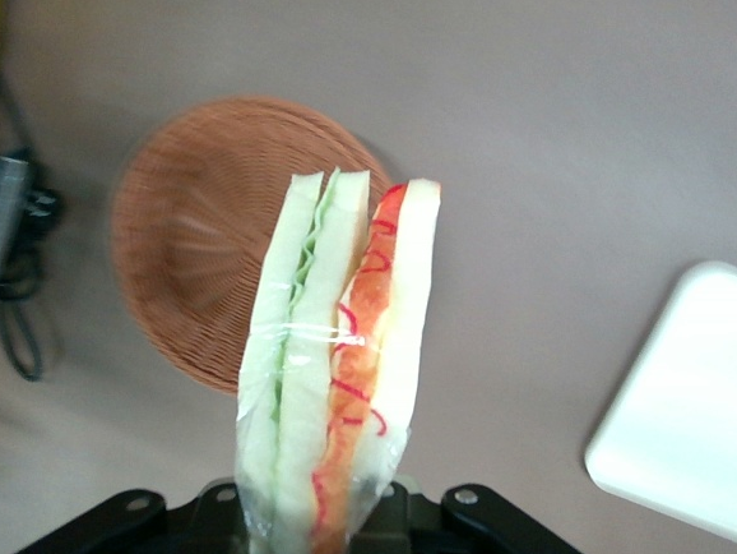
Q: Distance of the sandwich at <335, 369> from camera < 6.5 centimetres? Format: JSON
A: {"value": false}
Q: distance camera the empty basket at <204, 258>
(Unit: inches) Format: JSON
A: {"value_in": 21}
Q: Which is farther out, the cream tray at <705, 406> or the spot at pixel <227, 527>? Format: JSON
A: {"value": "cream tray at <705, 406>"}
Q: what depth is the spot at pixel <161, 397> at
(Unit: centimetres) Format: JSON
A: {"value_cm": 58}
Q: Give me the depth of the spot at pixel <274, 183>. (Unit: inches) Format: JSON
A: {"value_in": 20}
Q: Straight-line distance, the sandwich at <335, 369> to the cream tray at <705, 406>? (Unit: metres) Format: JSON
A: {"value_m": 0.54}
